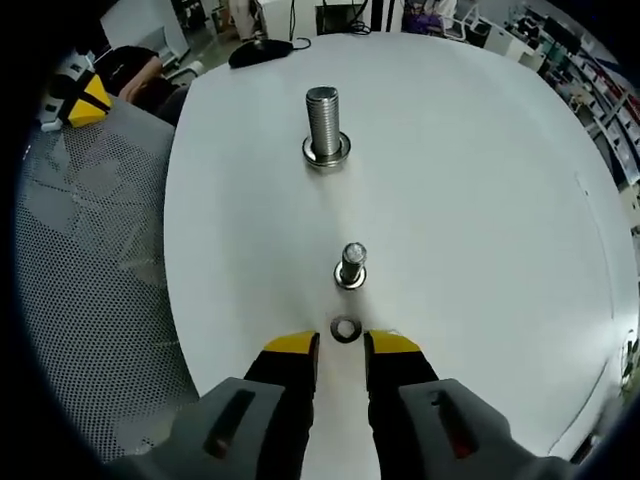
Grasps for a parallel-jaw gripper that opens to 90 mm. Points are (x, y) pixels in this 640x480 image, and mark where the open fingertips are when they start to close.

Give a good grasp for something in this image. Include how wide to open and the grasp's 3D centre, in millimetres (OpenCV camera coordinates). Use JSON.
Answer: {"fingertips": [[294, 134], [355, 126]], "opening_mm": 41, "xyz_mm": [-5, -74, 127]}

